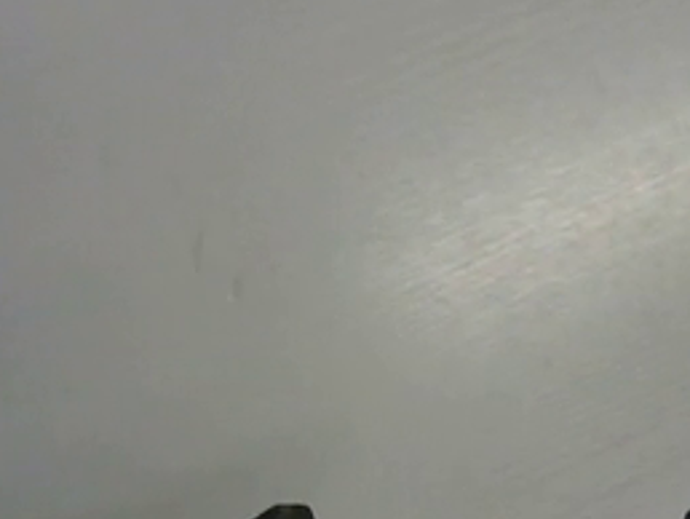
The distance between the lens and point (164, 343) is 34.1 centimeters.
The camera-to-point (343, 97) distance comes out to 34.9 centimeters.
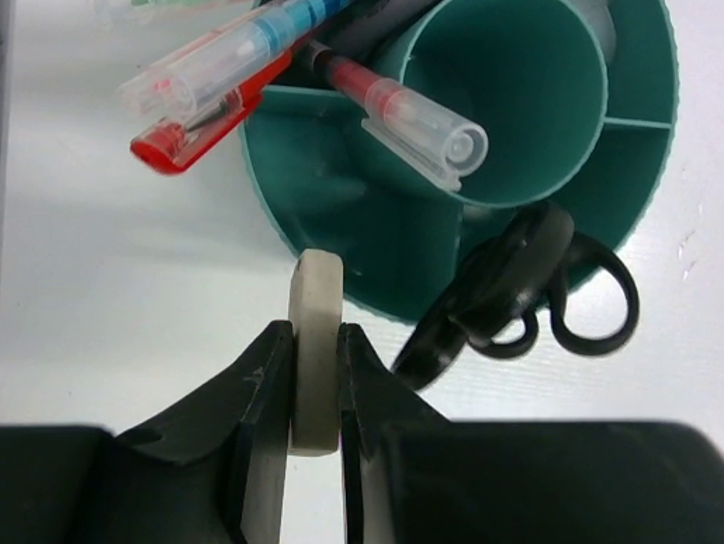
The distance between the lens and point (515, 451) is 3.4 centimeters.
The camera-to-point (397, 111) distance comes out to 13.1 centimeters.
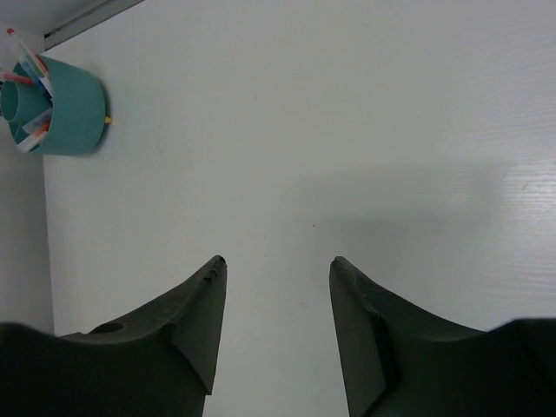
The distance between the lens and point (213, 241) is 46.0 centimeters.
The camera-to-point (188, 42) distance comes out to 46.8 centimeters.
